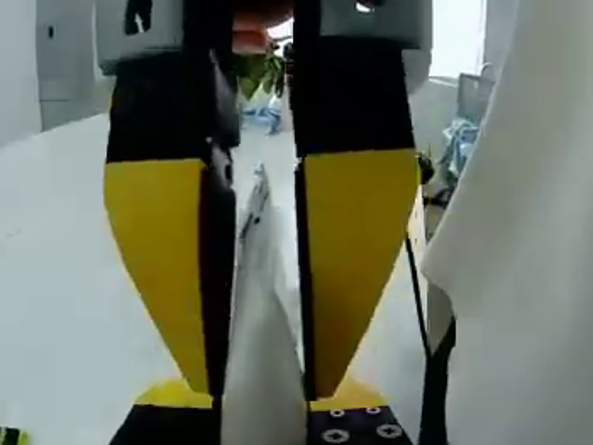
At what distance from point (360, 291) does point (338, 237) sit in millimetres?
11

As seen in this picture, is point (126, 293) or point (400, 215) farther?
point (126, 293)

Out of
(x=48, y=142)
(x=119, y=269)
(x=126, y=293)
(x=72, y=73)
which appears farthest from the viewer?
(x=72, y=73)

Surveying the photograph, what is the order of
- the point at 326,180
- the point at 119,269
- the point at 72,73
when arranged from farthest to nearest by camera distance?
1. the point at 72,73
2. the point at 119,269
3. the point at 326,180

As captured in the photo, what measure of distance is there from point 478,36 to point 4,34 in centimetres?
341.8

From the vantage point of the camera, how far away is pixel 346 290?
6.3 centimetres

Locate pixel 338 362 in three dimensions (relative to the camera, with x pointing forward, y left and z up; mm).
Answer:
(65, -8, -27)

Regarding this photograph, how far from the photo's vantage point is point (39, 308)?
318mm

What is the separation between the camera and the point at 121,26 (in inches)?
2.53

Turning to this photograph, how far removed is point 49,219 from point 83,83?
302.5 centimetres

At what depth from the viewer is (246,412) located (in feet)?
0.222

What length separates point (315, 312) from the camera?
6.3cm

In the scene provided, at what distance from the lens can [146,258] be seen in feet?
0.209

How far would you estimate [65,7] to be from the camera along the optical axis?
2420 mm

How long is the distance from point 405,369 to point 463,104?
1.743m

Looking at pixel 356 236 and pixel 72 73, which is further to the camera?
pixel 72 73

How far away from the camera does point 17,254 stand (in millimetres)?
394

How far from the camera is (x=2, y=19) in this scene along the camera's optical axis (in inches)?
62.68

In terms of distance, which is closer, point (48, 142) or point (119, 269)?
point (119, 269)

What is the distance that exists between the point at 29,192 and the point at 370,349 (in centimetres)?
67.5

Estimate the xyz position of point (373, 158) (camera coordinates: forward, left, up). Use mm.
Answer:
(63, -14, 11)

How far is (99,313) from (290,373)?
0.336 meters

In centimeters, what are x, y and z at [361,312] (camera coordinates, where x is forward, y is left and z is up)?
(6.4, -1.2, -1.6)
